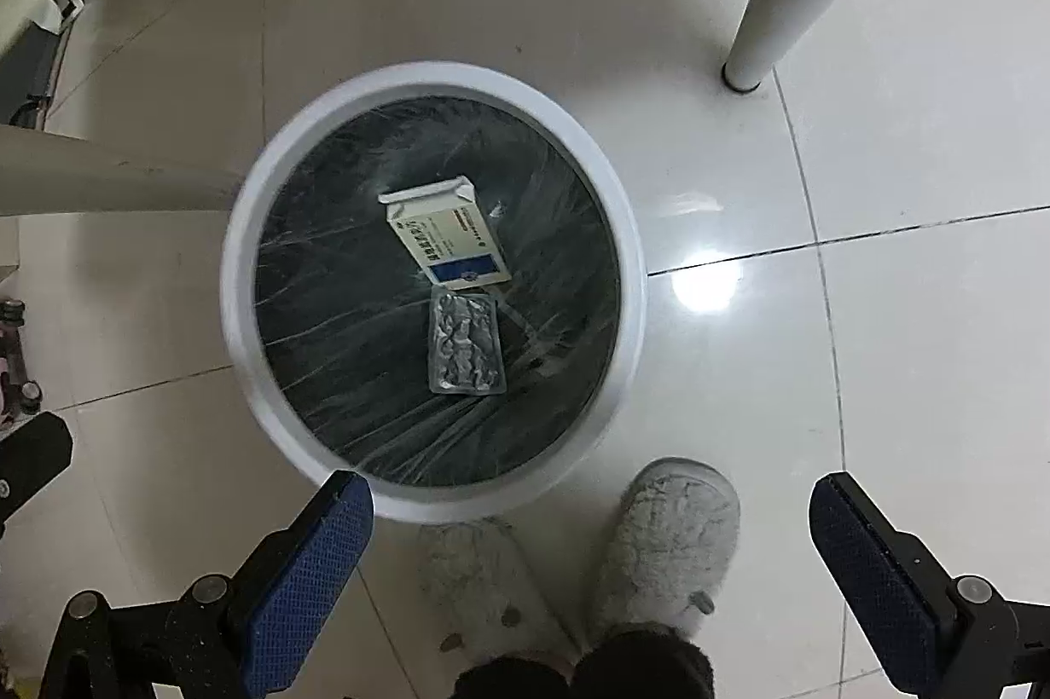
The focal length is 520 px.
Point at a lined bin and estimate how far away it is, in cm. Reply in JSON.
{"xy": [252, 293], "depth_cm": 28.6}
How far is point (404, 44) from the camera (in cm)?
50.6
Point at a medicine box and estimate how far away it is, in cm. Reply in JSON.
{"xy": [449, 240], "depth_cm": 41.7}
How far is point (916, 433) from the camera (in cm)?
50.1
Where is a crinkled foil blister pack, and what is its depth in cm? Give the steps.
Position in the image: (466, 344)
Endpoints: (429, 340), (500, 340)
Apparent size = 500 − 429 = 71 px
True size ≈ 6.3 cm
Depth = focal length × true size ÷ apparent size = 520 × 6.3 ÷ 71 = 46.1 cm
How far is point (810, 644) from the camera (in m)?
0.536
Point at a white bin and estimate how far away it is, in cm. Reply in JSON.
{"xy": [252, 344], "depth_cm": 28.4}
